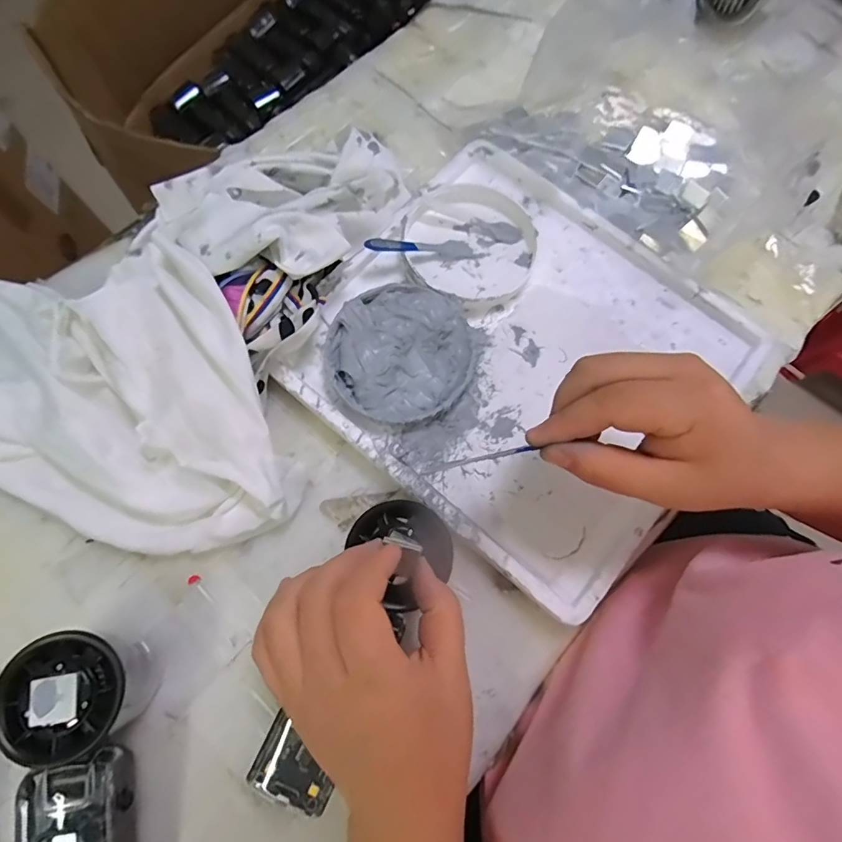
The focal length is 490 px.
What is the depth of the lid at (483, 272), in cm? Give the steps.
Opposite edges: (402, 254), (536, 254)
Physical size across the view ≈ 9.9 cm
Apparent size = 536 - 402 = 134 px
Distance from the camera = focal length × physical size / apparent size = 490 × 9.9 / 134 = 36.2 cm
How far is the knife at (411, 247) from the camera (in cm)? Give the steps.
Opposite edges: (369, 250), (483, 253)
Physical size across the view ≈ 8.3 cm
Apparent size = √((483 - 369)² + (253 - 250)²) = 114 px
Distance from the camera = focal length × physical size / apparent size = 490 × 8.3 / 114 = 35.7 cm
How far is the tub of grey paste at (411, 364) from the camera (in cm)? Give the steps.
Opposite edges: (323, 355), (479, 355)
Physical size across the view ≈ 10.6 cm
Apparent size = 479 - 323 = 156 px
Distance from the camera = focal length × physical size / apparent size = 490 × 10.6 / 156 = 33.3 cm
